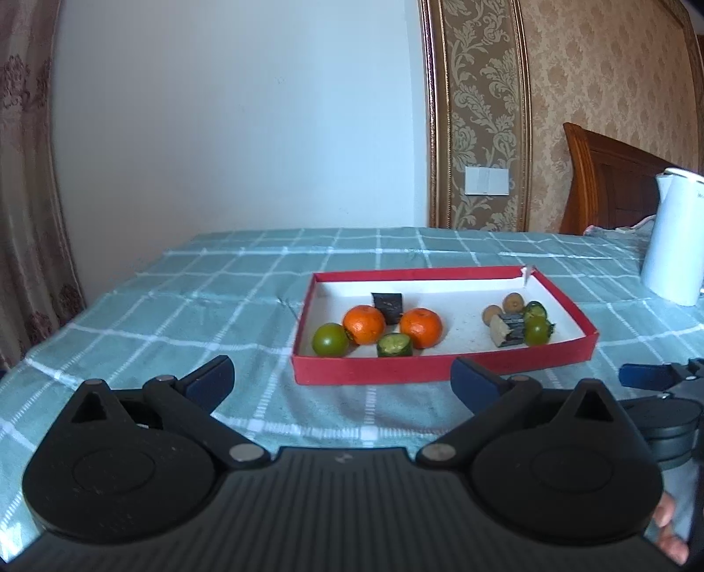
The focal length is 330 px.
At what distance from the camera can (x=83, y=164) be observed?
768mm

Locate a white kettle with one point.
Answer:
(673, 238)

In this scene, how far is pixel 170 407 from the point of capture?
0.07 m

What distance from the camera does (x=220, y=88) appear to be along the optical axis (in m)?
0.80

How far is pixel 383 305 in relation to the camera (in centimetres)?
35.1

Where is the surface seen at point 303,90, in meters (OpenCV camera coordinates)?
(-0.116, -0.547, 0.839)

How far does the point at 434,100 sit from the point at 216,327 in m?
0.83

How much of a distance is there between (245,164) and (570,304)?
2.887 feet

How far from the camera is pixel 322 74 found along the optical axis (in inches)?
32.55

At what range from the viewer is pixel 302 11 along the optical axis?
73.5cm

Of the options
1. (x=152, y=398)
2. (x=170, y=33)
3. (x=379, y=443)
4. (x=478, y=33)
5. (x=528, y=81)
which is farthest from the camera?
(x=528, y=81)

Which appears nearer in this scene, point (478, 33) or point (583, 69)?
point (478, 33)

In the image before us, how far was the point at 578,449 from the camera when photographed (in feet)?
0.16

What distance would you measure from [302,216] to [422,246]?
46.5 cm

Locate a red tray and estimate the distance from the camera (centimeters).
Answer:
[440,370], 26.6 centimeters

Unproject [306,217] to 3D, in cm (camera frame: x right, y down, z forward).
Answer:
(-11.0, -18.6, 98.3)

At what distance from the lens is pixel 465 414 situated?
0.777 ft

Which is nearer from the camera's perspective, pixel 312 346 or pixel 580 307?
pixel 312 346

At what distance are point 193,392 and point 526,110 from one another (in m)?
1.19
